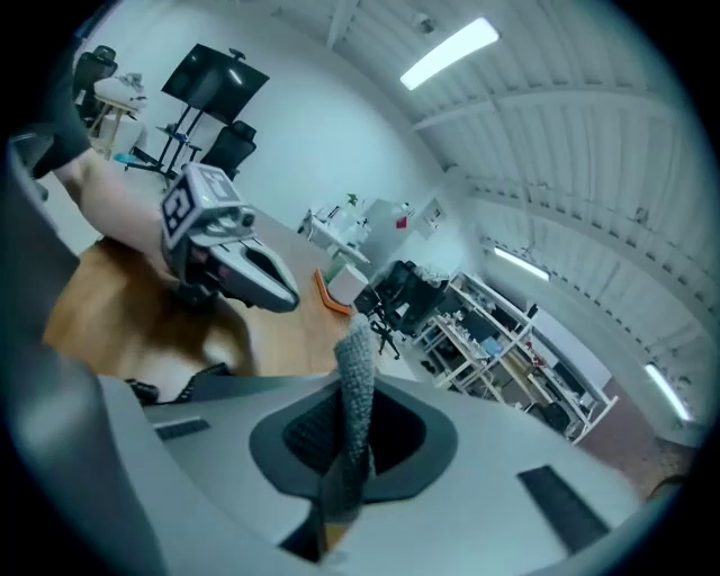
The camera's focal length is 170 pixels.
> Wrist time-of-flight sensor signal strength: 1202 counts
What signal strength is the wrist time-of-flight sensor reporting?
The wrist time-of-flight sensor is reporting a signal strength of 1202 counts.
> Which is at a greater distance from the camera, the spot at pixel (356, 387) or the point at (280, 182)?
That would be the point at (280, 182).
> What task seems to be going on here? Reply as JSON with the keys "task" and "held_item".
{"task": "handling an item with a gripper at a table", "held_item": "grey textured, fabric-like item"}
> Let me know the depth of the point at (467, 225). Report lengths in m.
The camera is 3.28 m from the point at (467, 225).
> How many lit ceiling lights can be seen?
Three lit ceiling lights can be seen.
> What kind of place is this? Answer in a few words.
A workshop or lab-like room
